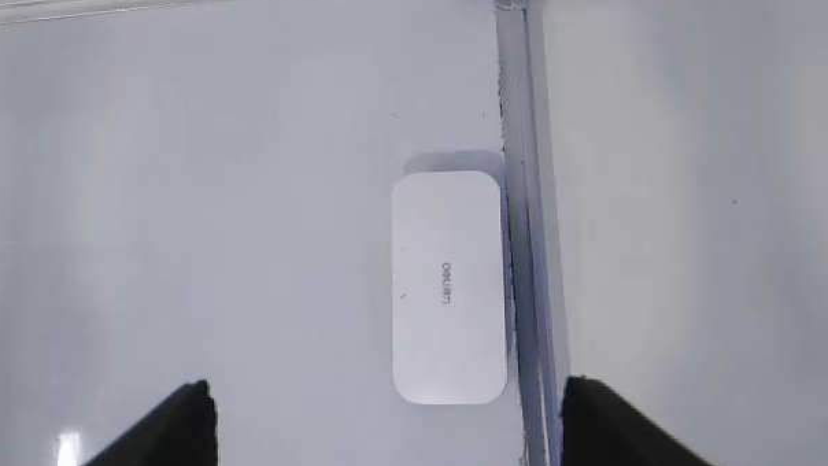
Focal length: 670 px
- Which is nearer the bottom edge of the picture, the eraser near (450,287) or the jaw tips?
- The jaw tips are nearer the bottom of the picture than the eraser near (450,287).
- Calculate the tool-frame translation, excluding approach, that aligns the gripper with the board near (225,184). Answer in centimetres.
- The alignment correction needed for the board near (225,184) in the gripper's frame is 9.6 centimetres to the left and 4.8 centimetres down.
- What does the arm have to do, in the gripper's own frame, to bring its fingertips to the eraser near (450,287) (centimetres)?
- Move 4.0 centimetres to the right, 8.5 centimetres down and 24.1 centimetres forward.
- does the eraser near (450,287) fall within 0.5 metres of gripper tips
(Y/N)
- Y.
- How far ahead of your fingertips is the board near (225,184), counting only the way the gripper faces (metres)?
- Approximately 0.320 metres.
